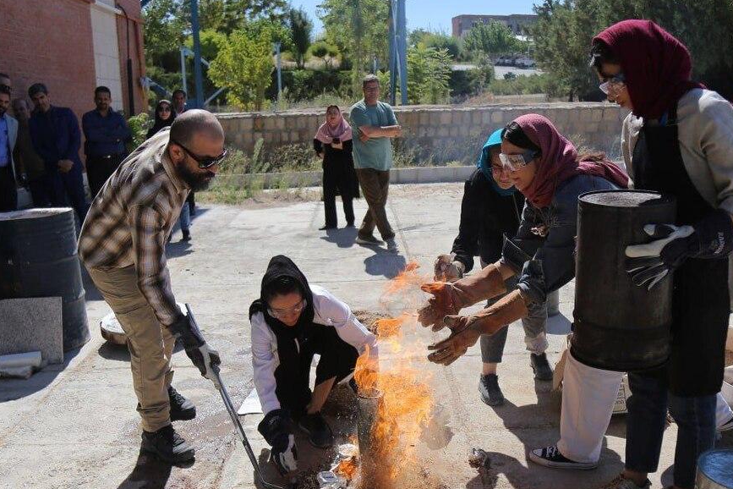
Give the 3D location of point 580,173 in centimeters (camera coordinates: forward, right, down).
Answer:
(320, 96, -31)

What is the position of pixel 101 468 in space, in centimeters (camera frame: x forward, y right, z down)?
(360, -136, 115)

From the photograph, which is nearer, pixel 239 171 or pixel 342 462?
pixel 342 462

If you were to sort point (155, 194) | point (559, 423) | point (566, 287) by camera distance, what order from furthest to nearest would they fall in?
point (566, 287), point (559, 423), point (155, 194)

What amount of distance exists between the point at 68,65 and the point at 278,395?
9730mm

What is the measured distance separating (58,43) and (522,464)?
10420 millimetres

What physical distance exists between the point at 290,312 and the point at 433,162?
12054mm

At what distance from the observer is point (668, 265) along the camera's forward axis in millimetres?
2522

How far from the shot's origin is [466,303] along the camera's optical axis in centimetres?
345

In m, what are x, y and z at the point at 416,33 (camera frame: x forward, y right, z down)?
(39.20, 2.72, -11.52)

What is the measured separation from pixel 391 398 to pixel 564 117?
1307cm

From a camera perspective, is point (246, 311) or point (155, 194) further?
point (246, 311)

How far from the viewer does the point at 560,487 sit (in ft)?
10.8

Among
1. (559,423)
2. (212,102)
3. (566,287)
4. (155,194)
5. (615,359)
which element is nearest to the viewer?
(615,359)

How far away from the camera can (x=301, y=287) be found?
354cm

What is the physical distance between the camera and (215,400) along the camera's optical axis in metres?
4.42

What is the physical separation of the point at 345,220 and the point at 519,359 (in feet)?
17.8

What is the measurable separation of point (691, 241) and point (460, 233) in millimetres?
1968

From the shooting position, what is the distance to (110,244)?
3510 millimetres

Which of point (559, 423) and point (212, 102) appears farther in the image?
point (212, 102)

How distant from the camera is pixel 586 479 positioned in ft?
11.1

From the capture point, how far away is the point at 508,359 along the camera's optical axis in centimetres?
491

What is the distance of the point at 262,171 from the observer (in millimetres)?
14220
